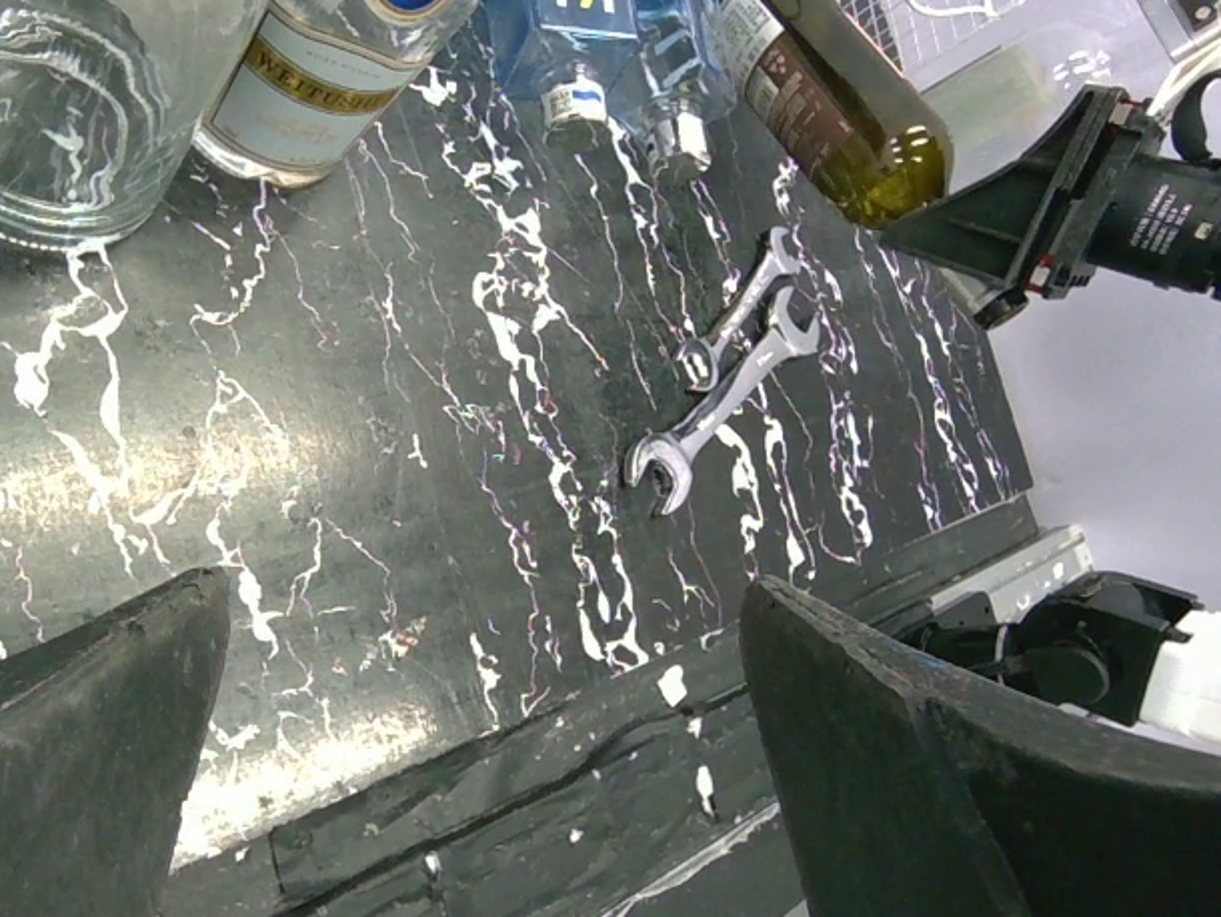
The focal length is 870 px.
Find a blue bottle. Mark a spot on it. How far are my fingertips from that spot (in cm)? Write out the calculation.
Where the fingertips would meet: at (480, 588), depth ≈ 14.9 cm
Blue bottle: at (561, 35), depth ≈ 41.1 cm
Forward = object depth − fingertip depth = 41.1 − 14.9 = 26.2 cm
Right of the fingertips ≈ 3.4 cm
Down from the fingertips ≈ -23.3 cm
Distance = √(forward² + right² + down²) = √(26.2² + 3.4² + (-23.3)²) = 35.2 cm
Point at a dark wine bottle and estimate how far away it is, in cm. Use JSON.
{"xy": [867, 141], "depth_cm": 49.1}
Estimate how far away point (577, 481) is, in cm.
45.2
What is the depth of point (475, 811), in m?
0.384
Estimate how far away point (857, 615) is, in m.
0.570
